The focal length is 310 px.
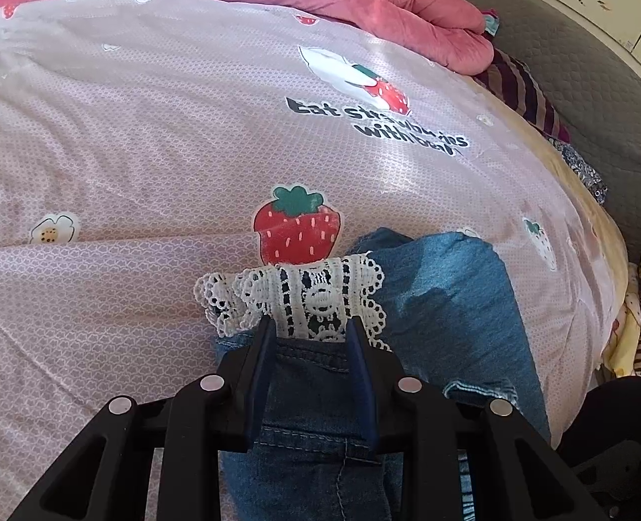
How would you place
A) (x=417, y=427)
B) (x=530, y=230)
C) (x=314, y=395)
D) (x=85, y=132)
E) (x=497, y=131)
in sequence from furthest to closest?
(x=497, y=131)
(x=530, y=230)
(x=85, y=132)
(x=314, y=395)
(x=417, y=427)

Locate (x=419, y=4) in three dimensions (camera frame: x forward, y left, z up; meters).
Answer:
(0.725, -0.349, 0.858)

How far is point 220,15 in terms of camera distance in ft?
1.08

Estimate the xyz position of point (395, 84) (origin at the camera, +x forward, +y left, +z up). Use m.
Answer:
(0.379, -0.111, 0.250)

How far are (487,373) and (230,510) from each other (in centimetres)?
15.1

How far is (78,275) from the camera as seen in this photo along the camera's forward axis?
0.384ft

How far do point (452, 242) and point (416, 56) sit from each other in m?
0.58

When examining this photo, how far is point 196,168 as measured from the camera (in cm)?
18.1

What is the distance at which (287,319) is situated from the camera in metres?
0.12

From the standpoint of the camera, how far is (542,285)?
251mm

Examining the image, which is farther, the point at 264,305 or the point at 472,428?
the point at 264,305

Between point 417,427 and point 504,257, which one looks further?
point 504,257

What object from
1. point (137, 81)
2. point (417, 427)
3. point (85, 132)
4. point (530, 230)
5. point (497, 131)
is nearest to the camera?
point (417, 427)

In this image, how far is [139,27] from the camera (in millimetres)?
254

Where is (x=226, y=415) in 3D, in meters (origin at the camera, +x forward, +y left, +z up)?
(0.068, 0.023, -0.039)

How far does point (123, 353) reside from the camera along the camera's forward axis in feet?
0.36

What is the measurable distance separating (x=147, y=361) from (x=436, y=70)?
2.286ft

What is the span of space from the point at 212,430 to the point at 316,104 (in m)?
0.29

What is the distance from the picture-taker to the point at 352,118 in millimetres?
281

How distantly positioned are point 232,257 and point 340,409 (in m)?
0.10

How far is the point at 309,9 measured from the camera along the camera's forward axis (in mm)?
468

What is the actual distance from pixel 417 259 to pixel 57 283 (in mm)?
187

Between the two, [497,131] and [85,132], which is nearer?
[85,132]
